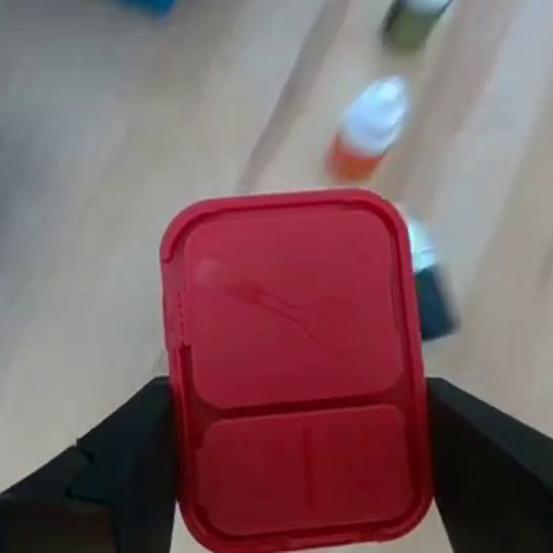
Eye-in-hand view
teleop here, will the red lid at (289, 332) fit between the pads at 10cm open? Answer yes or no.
Yes.
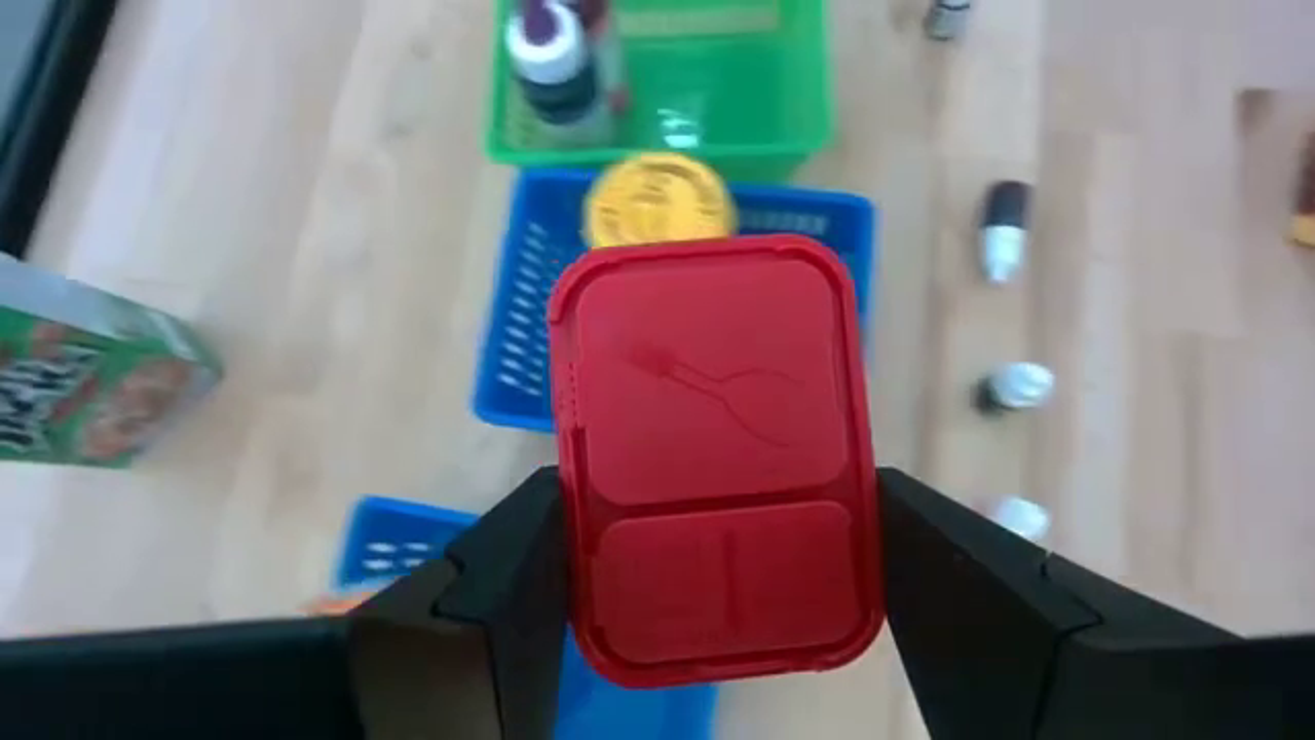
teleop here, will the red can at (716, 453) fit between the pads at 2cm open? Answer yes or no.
No.
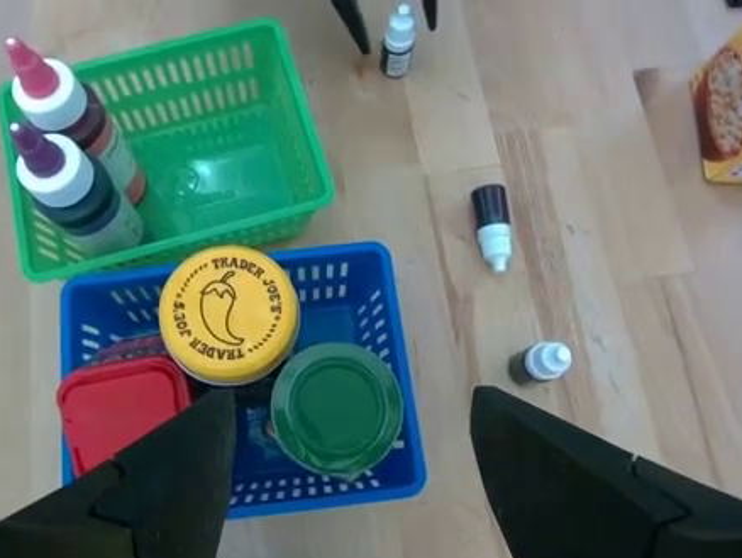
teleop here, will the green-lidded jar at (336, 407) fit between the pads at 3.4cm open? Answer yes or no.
No.
